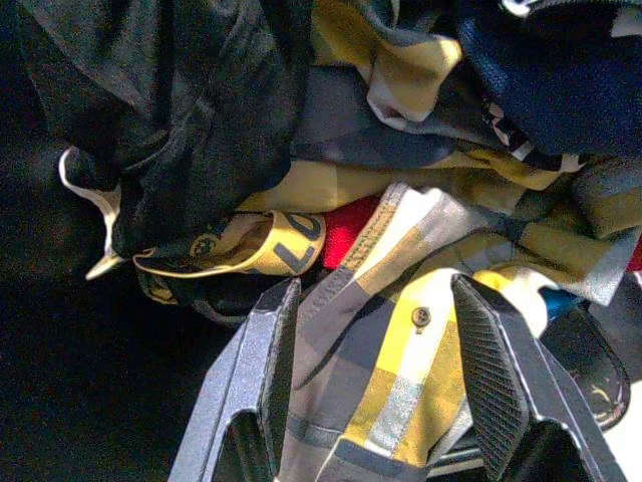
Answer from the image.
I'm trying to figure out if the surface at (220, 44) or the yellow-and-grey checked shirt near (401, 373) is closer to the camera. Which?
The surface at (220, 44)
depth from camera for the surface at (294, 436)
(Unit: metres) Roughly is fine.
0.20 m
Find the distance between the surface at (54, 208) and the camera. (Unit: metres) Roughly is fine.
0.27 m
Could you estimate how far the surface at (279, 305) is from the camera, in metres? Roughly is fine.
0.09 m
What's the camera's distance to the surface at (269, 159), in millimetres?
157 mm
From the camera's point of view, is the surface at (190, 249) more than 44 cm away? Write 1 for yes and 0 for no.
0
